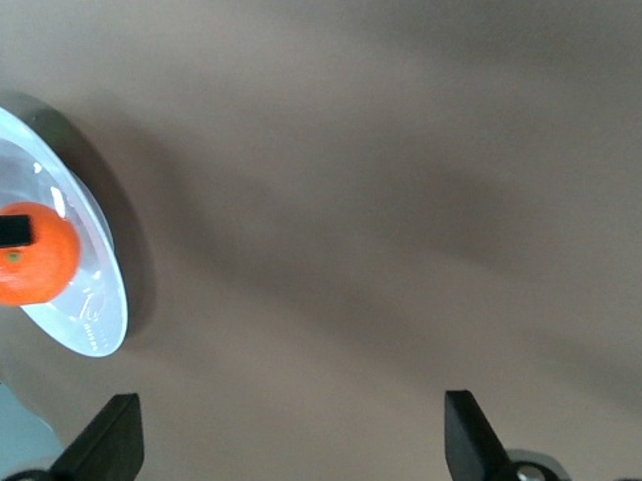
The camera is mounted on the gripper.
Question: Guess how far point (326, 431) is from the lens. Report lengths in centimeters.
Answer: about 35.1 cm

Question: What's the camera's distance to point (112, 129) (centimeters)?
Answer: about 33.7 cm

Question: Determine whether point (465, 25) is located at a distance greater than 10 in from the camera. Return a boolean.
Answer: false

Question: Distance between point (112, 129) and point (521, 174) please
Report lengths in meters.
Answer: about 0.261 m

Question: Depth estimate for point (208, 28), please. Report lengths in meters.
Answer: about 0.253 m

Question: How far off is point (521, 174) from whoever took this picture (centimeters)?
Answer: about 19.7 cm

